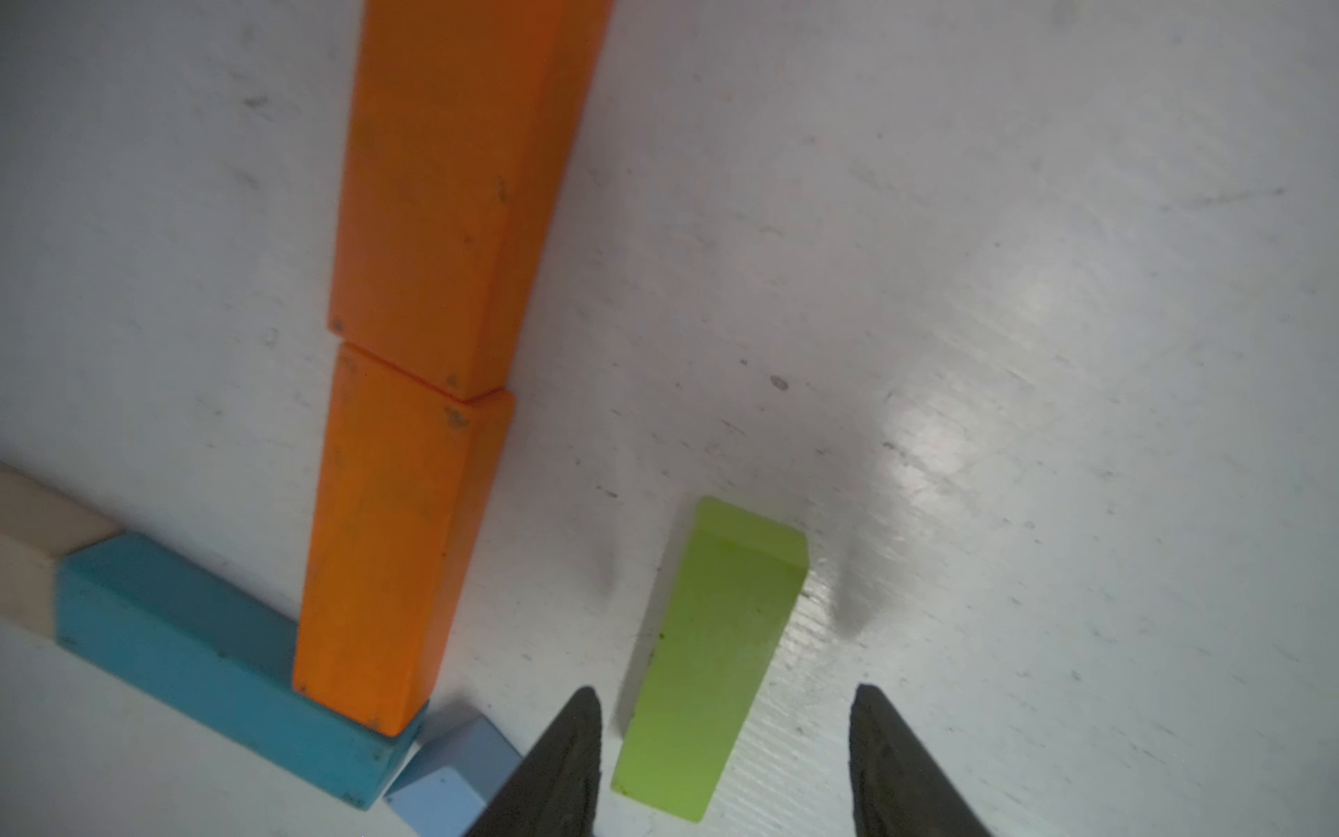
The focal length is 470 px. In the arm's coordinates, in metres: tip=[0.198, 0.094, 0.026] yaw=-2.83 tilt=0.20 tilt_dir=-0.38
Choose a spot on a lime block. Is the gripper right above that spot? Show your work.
Lime block: pixel (713, 667)
Where the gripper would land: (711, 687)
Offset right in the picture ≈ 0.001 m
Offset up in the picture ≈ 0.005 m
Picture right, in the arm's axes = (cos(yaw), sin(yaw)) = (cos(-2.83), sin(-2.83)) = (-0.952, -0.307)
Picture up, in the arm's axes = (-sin(yaw), cos(yaw)) = (0.307, -0.952)
Move = offset right · picture right + offset up · picture up = 0.001 · (-0.952, -0.307) + 0.005 · (0.307, -0.952) = (0.001, -0.005) m
Goal = tip + move = (0.198, 0.094) + (0.001, -0.005) = (0.199, 0.089) m
Distance to move = √(0.001² + (-0.005)²) = 0.005 m
Lined up (within 0.02 m)? 0.005 < 0.02, so yes
